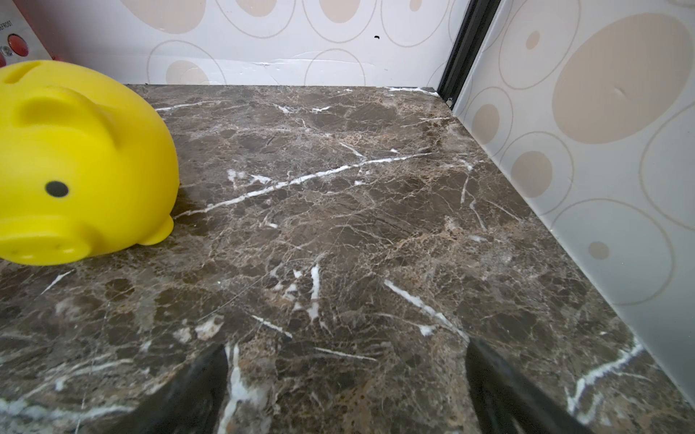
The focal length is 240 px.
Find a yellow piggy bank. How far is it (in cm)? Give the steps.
Pixel: (90, 166)
Edges: (89, 69), (89, 256)
Span in pixels = 256 - 69 = 187 px
Real span ≈ 10.1 cm
Distance = focal length · real span / span in pixels = 240 · 10.1 / 187 = 13.0 cm
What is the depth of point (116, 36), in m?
0.32
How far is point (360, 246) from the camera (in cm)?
20.5
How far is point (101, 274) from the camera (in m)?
0.17
